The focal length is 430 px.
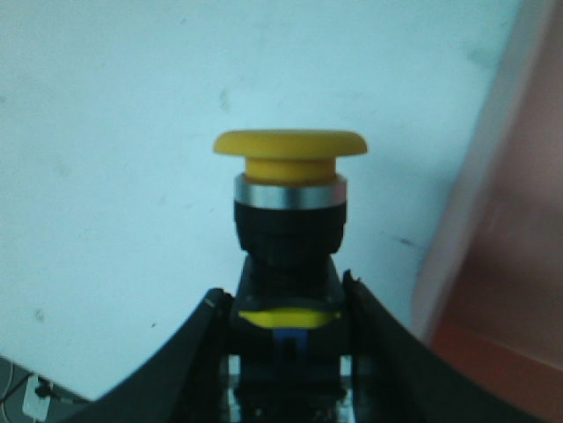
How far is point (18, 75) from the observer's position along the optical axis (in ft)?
1.046

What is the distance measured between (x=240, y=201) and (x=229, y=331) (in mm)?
30

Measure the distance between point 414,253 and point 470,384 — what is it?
207mm

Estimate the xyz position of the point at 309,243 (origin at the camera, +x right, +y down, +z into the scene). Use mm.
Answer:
(7, 10, 101)

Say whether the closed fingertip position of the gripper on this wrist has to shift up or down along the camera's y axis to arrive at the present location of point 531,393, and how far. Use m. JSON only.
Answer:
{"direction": "down", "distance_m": 0.063}

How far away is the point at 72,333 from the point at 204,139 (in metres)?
0.179

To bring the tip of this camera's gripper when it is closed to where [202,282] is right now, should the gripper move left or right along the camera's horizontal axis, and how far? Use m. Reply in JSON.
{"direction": "left", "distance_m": 0.056}

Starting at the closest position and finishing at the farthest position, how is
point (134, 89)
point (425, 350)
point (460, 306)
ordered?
point (425, 350) < point (460, 306) < point (134, 89)

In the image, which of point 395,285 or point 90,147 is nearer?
point 395,285

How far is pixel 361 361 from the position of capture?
0.077 meters

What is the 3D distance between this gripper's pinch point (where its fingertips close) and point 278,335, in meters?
0.017

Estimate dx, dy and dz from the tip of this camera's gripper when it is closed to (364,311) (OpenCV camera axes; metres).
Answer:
(0.016, -0.008, -0.021)

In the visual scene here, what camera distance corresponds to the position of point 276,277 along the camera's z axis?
0.341ft

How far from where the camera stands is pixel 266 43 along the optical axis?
279 millimetres

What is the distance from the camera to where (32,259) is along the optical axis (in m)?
0.329

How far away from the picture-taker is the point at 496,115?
222 millimetres

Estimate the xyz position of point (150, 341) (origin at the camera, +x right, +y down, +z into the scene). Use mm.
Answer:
(-92, 101, 314)

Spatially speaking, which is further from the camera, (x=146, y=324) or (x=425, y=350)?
(x=146, y=324)

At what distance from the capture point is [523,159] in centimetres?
24.7

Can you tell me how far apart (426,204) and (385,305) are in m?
0.068

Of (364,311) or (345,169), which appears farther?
(345,169)

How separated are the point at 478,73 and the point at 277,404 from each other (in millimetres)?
226

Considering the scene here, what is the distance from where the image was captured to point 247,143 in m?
0.099

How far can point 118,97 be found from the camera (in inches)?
11.94

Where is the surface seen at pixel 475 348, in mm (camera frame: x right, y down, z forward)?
(112, 84, 249)

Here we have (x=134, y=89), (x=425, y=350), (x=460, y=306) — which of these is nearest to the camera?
(x=425, y=350)

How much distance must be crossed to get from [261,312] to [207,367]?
0.025 metres
